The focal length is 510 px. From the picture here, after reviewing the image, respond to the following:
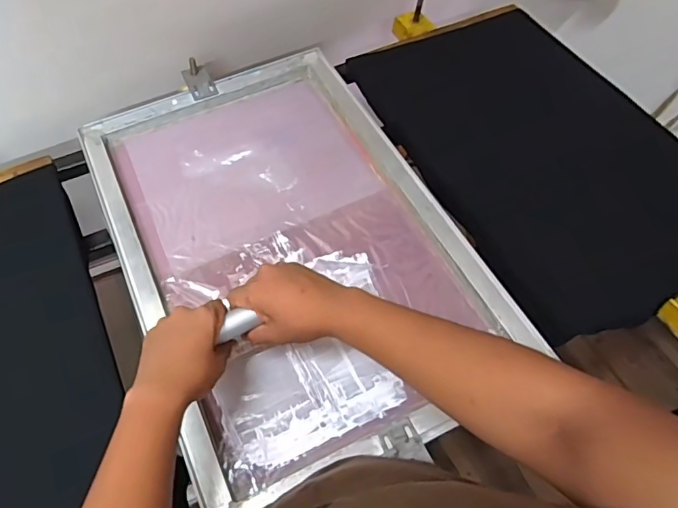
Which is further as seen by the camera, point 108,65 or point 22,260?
point 108,65

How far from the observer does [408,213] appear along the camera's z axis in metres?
0.80

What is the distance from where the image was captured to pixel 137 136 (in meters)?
0.82

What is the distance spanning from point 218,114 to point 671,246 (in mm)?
792

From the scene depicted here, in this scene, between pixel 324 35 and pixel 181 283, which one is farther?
pixel 324 35

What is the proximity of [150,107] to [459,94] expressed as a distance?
0.56m

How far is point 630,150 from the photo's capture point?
936 mm

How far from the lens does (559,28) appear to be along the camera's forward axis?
52.14 inches

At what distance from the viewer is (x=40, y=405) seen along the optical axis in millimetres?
609

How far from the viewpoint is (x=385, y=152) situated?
0.82m

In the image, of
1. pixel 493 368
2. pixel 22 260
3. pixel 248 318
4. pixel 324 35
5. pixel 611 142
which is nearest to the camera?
pixel 493 368

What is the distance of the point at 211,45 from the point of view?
3.348 feet

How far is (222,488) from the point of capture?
58.0 centimetres

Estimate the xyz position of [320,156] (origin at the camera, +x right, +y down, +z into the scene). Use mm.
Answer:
(-36, -166, 836)

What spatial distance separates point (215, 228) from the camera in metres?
0.75

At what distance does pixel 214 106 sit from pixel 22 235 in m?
0.39

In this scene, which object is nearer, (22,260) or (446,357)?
(446,357)

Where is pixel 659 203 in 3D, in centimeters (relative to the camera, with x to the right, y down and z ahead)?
(52.1, -9.1, 92.6)

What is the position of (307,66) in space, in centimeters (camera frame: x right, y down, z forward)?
(-6.2, -34.8, 90.6)

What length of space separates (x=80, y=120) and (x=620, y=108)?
103.2 centimetres

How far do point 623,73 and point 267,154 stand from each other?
1011 millimetres

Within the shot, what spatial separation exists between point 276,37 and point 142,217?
572 mm

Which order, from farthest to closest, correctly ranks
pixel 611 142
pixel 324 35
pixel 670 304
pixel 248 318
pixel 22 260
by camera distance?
pixel 324 35
pixel 611 142
pixel 670 304
pixel 22 260
pixel 248 318
